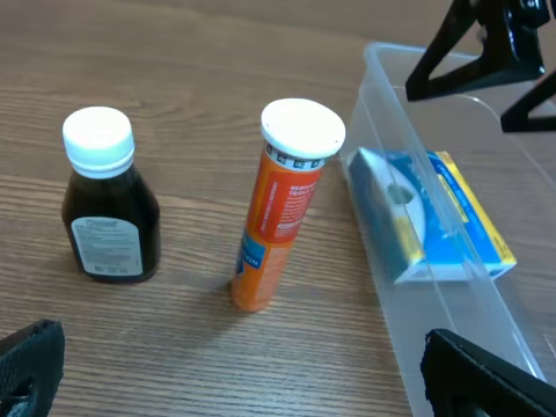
Input: In a Cartesian frame with y pointing up over the image, would subtracting the y of the brown bottle at (110, 206) from the y of the white cap at (97, 132) give a positive or negative number?
Output: positive
Input: To tow the container at (533, 313) further from the centre of the photo, which side of it should the rope be tied to, left or right?
Output: right
